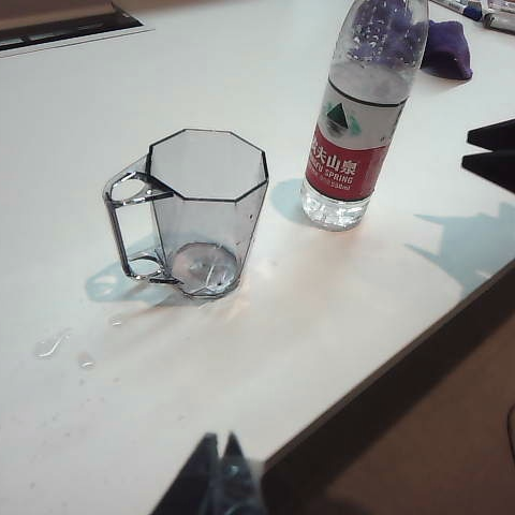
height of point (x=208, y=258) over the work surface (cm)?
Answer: roughly 4.4 centimetres
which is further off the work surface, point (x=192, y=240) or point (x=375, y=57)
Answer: point (x=375, y=57)
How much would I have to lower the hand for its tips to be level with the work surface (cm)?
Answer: roughly 19.5 centimetres
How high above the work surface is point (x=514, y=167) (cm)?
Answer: roughly 10.4 centimetres
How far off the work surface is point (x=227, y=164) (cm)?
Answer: roughly 8.5 centimetres
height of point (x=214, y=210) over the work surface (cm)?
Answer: roughly 9.2 centimetres
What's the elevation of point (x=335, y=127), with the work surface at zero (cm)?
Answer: roughly 9.9 centimetres
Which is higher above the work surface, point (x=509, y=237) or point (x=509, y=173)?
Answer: point (x=509, y=173)
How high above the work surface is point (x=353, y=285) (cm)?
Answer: roughly 0.0 centimetres
